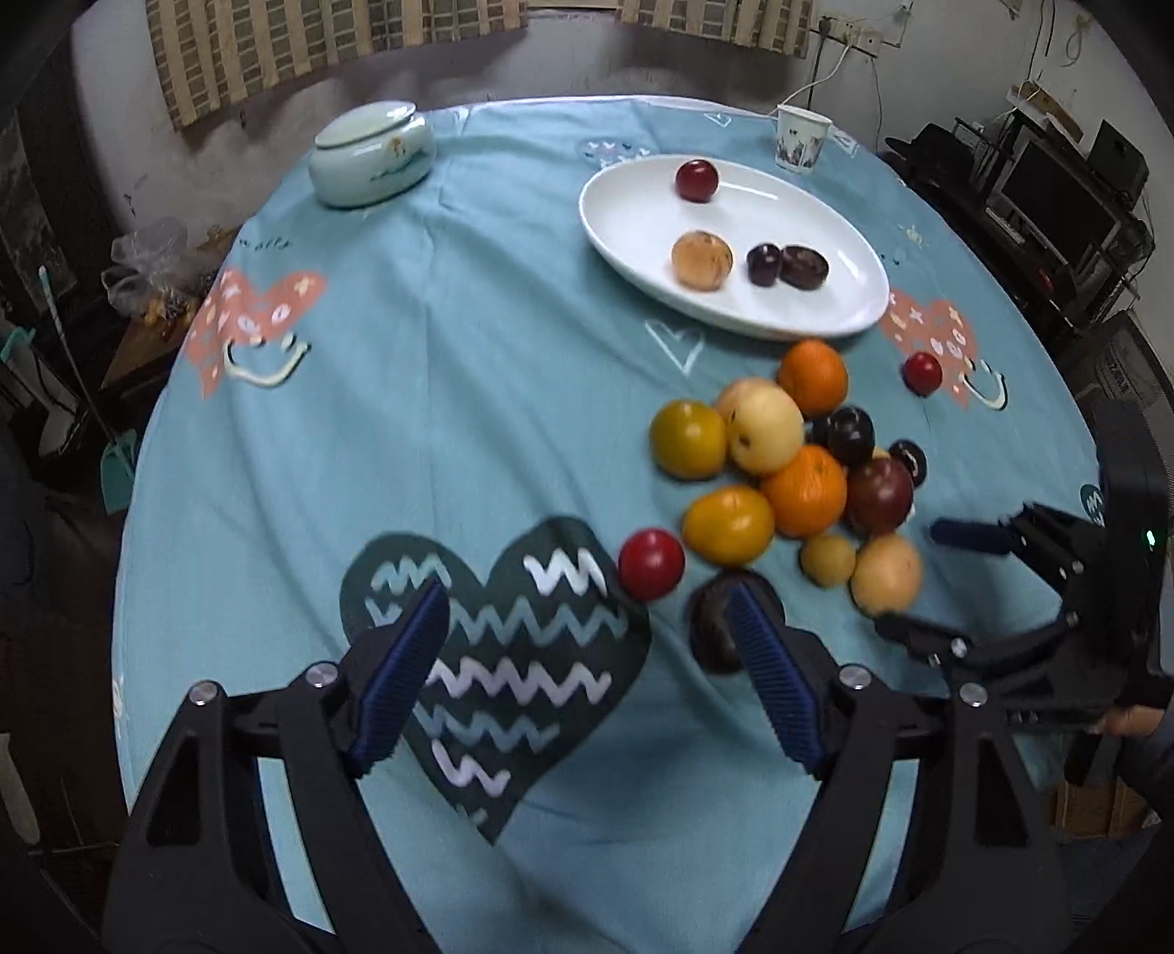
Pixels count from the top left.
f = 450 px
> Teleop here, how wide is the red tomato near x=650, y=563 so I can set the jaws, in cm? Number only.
3.0
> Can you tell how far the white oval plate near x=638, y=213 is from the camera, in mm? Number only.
333
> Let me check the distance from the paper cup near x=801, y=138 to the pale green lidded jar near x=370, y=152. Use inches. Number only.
18.8
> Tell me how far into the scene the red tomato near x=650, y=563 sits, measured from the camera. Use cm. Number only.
18.4
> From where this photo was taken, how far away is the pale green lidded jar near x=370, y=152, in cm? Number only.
30.3
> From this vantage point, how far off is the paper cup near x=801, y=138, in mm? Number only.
390
